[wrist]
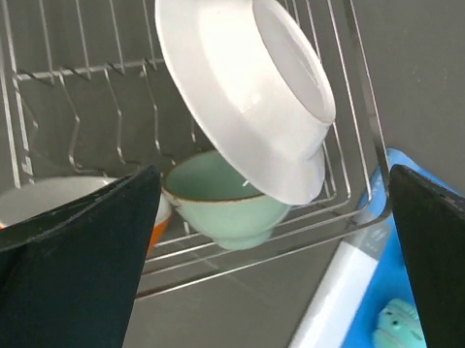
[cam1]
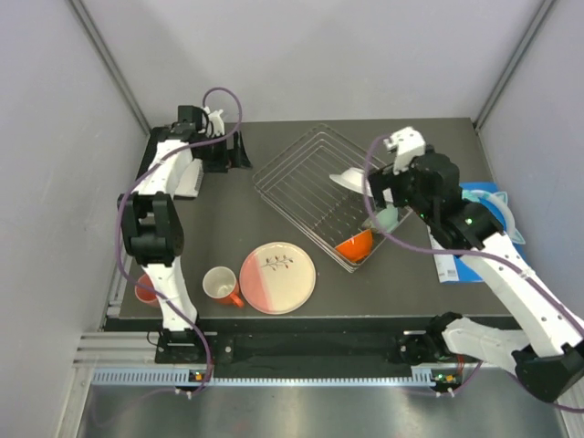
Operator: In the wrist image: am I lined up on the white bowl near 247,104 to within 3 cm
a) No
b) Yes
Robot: a
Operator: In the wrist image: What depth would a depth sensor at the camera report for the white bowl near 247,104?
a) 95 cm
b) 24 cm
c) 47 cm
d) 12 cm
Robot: b
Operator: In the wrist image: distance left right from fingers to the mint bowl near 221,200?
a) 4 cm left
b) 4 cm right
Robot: a
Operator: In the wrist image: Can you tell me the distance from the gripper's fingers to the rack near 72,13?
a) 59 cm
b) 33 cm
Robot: b
